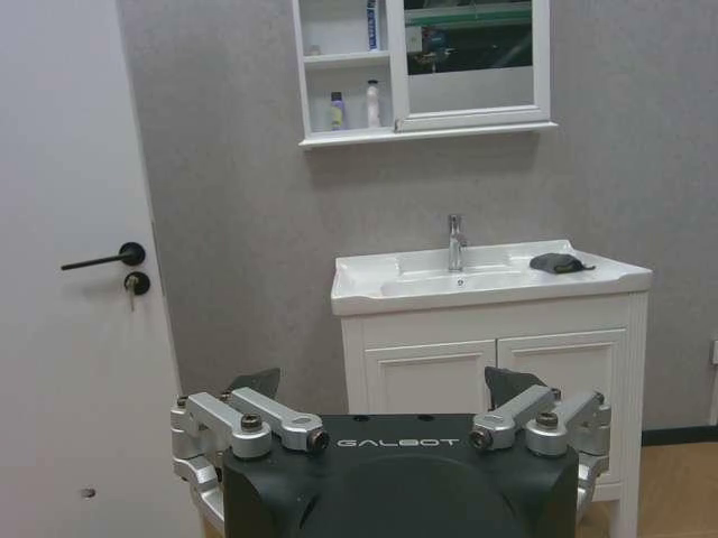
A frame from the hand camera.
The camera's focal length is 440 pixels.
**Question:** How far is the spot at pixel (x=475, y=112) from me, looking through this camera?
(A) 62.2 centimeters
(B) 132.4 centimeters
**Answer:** B

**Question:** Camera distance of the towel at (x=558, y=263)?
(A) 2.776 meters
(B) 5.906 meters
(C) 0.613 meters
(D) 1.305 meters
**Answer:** D

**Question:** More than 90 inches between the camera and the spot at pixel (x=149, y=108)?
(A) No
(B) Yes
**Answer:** A

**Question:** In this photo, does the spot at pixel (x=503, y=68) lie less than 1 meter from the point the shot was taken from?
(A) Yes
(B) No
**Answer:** B

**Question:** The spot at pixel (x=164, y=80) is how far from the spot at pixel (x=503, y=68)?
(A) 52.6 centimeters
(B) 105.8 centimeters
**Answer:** B

